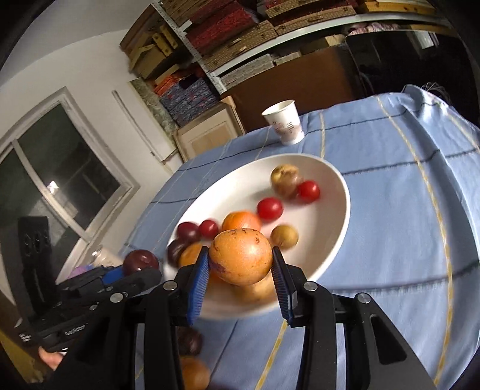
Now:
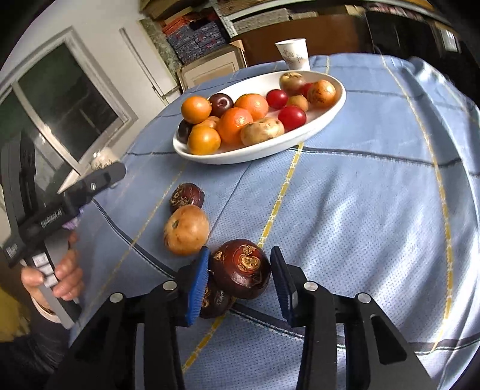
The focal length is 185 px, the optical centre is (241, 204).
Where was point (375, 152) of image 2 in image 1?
[382, 282]
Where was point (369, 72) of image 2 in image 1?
[368, 125]
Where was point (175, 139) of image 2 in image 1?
[166, 266]
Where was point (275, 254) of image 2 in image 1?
on the gripper
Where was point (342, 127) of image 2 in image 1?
[346, 245]
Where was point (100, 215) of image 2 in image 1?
hidden
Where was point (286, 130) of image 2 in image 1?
hidden
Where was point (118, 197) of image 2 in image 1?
hidden
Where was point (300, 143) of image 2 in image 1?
hidden
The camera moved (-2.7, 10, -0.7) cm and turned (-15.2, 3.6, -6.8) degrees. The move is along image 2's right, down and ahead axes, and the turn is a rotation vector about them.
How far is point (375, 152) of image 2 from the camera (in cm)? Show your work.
Match in image 1: (382, 282)
Lens distortion: too large to triangulate
Depth ≈ 14.5 cm
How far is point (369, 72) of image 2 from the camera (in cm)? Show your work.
Match in image 1: (368, 125)
Lens distortion: too large to triangulate
Depth ≈ 24.6 cm
